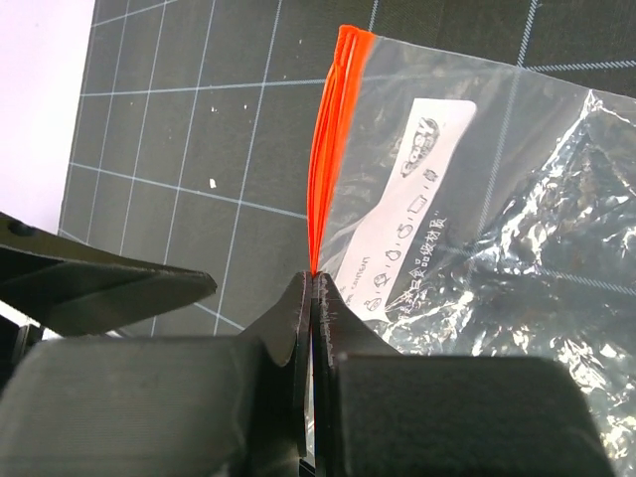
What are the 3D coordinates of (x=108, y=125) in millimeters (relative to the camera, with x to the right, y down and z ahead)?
(-294, -157, 538)

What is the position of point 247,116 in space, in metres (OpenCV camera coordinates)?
(-0.066, -0.112, 0.359)

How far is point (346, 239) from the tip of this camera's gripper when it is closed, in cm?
11.8

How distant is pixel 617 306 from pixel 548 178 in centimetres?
6.9

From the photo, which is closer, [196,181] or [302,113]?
[302,113]

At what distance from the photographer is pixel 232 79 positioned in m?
0.377

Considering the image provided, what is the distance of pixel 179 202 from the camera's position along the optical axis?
16.39 inches

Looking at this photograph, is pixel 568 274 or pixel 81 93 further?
pixel 81 93

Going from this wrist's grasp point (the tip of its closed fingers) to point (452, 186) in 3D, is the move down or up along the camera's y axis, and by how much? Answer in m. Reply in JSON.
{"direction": "up", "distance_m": 0.048}

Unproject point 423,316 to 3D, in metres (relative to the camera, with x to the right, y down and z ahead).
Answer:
(0.061, 0.046, 0.229)

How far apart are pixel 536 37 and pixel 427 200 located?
10.7 centimetres

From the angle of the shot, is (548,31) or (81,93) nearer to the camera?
(548,31)

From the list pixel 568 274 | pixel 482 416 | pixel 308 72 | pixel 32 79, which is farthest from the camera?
pixel 32 79

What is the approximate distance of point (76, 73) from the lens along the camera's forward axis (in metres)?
0.623

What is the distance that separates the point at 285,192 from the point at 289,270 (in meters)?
0.065

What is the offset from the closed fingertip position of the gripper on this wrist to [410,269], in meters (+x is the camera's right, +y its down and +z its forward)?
(0.057, 0.001, 0.083)

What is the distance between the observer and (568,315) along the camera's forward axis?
0.192 metres

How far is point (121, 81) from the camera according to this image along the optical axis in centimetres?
52.4

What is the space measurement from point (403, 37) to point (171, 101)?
289mm

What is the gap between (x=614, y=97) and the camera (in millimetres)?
190

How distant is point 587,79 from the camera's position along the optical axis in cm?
19.7

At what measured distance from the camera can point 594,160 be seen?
18.6cm

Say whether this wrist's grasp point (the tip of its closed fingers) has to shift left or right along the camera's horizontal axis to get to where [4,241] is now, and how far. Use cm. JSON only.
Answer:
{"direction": "left", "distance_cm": 11.3}

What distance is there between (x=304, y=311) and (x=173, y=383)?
0.256ft

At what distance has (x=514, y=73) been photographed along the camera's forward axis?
21.9cm

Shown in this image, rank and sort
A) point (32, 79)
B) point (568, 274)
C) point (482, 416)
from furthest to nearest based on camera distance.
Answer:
point (32, 79) > point (568, 274) > point (482, 416)

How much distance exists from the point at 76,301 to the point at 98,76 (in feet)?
1.751
